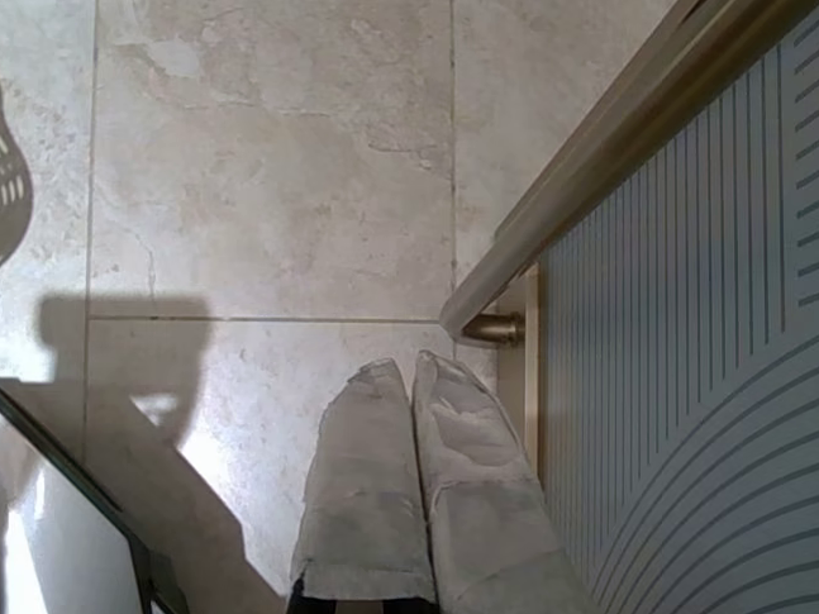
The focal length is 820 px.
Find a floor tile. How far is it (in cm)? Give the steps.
Position in the image: (272, 66)
Edges: (95, 138), (450, 138)
Size in the image = 450 - 95 = 355 px
Physical size ~ 32.3 cm
Distance = focal length * physical size / size in the image = 820 * 32.3 / 355 = 74.6 cm
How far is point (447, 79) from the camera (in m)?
0.749
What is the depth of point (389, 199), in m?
0.740
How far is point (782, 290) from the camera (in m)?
0.309
